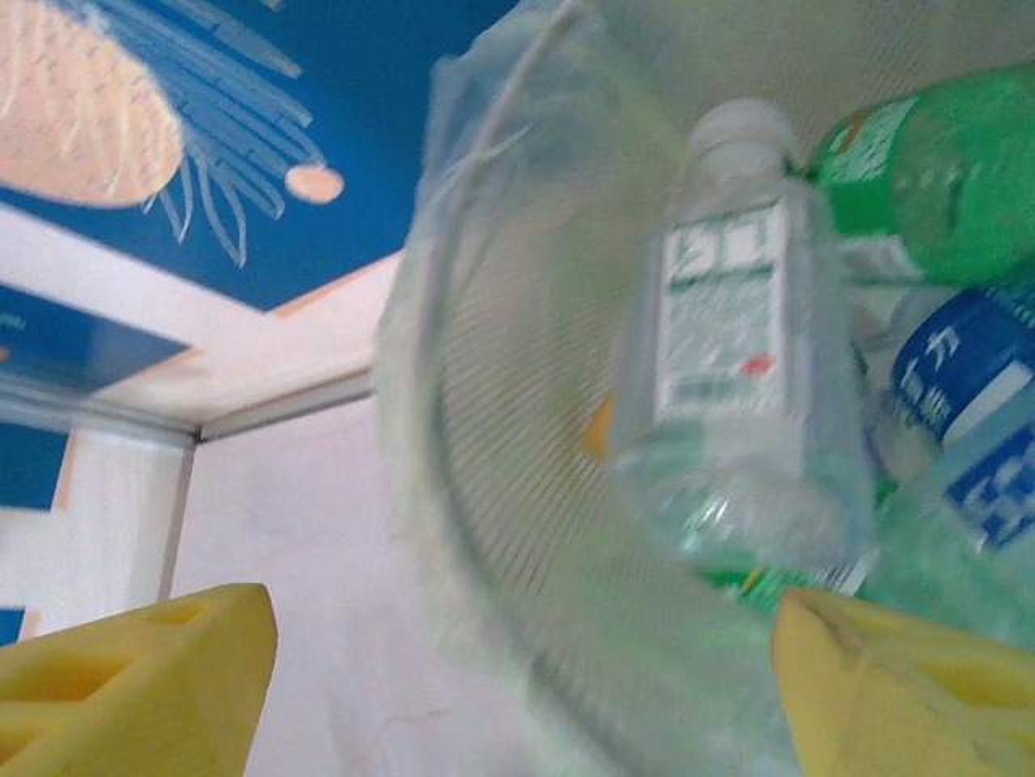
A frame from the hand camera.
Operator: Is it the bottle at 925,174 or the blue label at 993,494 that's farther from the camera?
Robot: bottle
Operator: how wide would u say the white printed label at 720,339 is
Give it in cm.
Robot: 2.9
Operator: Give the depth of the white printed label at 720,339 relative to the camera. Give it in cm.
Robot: 15.0
